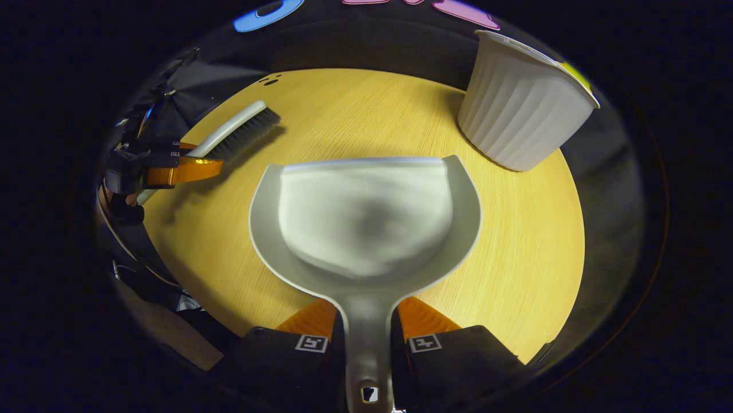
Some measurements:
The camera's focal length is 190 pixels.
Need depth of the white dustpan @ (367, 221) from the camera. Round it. Depth: 17 cm.
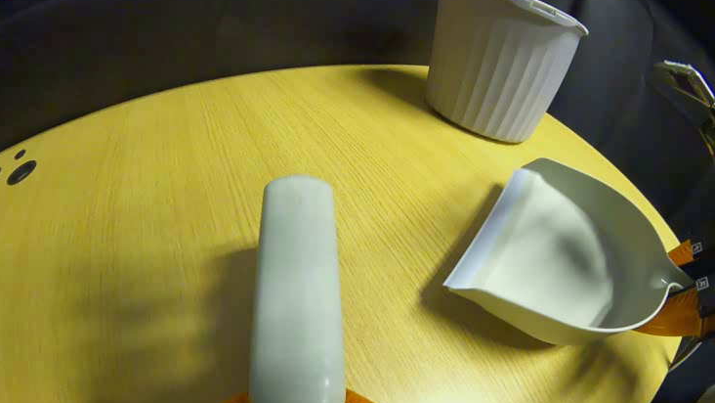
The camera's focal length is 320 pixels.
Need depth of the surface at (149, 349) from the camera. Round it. Depth: 15 cm.
